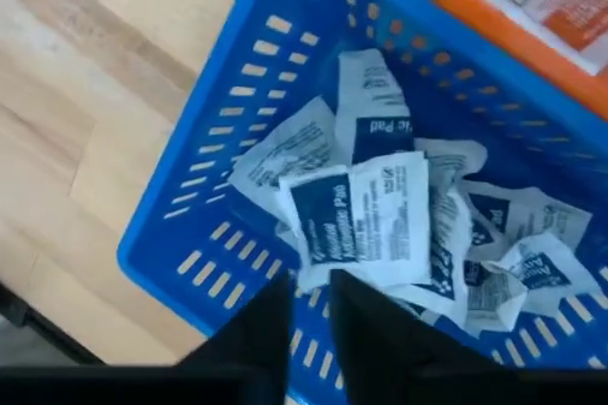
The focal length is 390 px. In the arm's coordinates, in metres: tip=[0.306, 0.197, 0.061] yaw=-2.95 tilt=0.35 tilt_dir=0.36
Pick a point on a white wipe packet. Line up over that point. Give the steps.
White wipe packet: pixel (357, 226)
Where the gripper would land: (327, 245)
Error right in the picture ≈ 0.009 m
Error up in the picture ≈ 0.008 m
Picture right, in the arm's axes = (cos(yaw), sin(yaw)) = (cos(-2.95), sin(-2.95)) = (-0.982, -0.190)
Picture up, in the arm's axes = (-sin(yaw), cos(yaw)) = (0.190, -0.982)
Move = error right × picture right + error up × picture up = 0.009 × (-0.982, -0.190) + 0.008 × (0.190, -0.982) = (-0.007, -0.010) m
New position = tip + move = (0.306, 0.197) + (-0.007, -0.010) = (0.299, 0.187) m
Distance to move = √((-0.007)² + (-0.010)²) = 0.012 m
Lined up to begin with (within 0.02 m)? 0.012 < 0.02, so yes
